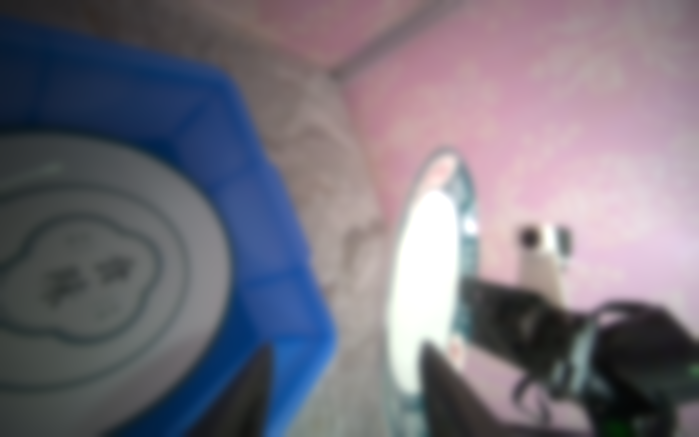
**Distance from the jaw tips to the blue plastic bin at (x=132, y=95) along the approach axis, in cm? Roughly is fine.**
Something like 12 cm.

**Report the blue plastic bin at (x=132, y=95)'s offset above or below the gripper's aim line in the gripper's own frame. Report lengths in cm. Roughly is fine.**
Around 8 cm up, I think.

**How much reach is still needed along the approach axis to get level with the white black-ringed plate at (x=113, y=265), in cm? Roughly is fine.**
Looks like 8 cm.

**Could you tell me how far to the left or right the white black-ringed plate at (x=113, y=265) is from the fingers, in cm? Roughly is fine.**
16 cm to the left, more or less.

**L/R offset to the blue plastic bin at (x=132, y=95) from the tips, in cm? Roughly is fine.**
Roughly 14 cm to the left.

